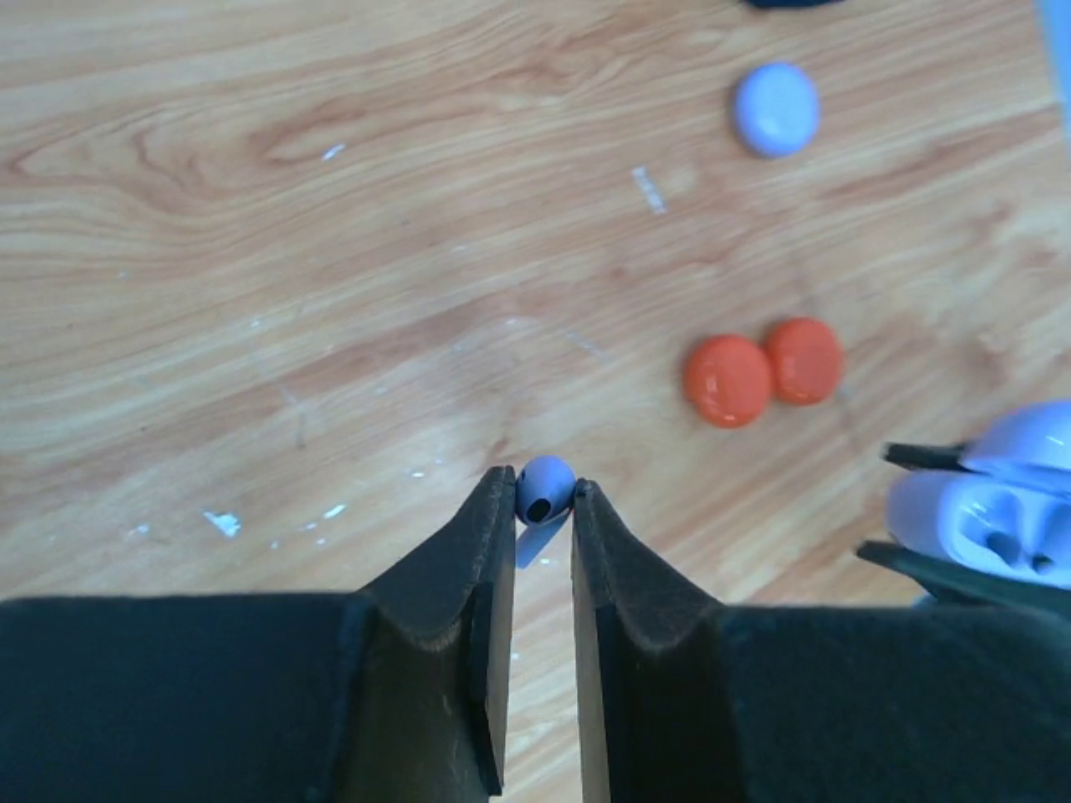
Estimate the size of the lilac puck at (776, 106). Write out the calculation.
Actual size ~ 4.9 cm
Endpoints: (776, 62), (776, 156)
Size in pixels = 156 - 62 = 94 px
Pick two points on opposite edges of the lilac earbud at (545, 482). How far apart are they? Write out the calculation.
Actual size ~ 1.4 cm
Endpoints: (545, 457), (545, 521)
Size in pixels = 521 - 457 = 64 px
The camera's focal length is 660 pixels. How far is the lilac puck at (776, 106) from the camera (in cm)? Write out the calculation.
Depth = focal length * actual size / size in pixels = 660 * 4.9 / 94 = 34.4 cm
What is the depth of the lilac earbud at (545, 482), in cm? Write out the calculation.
Depth = focal length * actual size / size in pixels = 660 * 1.4 / 64 = 14.4 cm
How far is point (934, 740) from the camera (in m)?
0.03
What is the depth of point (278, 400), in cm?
26.6
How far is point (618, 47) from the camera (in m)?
0.33
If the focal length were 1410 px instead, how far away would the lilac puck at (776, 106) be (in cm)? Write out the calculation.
Depth = focal length * actual size / size in pixels = 1410 * 4.9 / 94 = 73.5 cm
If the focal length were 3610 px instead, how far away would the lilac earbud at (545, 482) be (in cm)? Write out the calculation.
Depth = focal length * actual size / size in pixels = 3610 * 1.4 / 64 = 79.0 cm
